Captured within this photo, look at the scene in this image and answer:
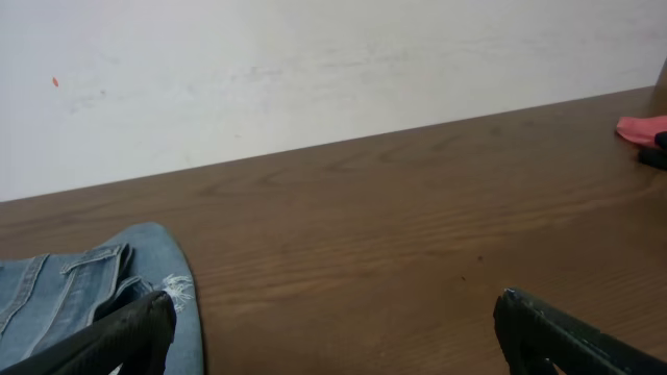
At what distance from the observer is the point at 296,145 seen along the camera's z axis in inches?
24.67

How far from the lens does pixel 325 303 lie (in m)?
0.32

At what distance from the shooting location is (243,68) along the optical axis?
0.54 metres

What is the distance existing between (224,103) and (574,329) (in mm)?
566

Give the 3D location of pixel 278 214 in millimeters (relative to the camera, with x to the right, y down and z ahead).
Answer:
(-76, 34, 449)

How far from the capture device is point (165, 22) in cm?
48.2

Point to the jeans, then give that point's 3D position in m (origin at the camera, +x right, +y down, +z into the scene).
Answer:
(73, 302), at (-0.209, 0.091, 0.266)

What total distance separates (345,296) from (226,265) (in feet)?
0.45

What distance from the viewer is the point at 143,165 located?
1.847ft

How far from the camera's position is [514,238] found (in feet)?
1.24

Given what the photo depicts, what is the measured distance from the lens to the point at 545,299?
30.1 cm

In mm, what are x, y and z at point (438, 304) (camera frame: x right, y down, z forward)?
(92, 105, 305)

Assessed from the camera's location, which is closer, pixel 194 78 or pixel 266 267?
pixel 266 267

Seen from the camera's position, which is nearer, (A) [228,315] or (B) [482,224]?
(A) [228,315]

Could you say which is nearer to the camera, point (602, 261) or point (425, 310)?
point (425, 310)

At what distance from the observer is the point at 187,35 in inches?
19.57

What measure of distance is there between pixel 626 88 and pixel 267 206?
2.970 feet

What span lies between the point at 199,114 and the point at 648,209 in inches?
25.04
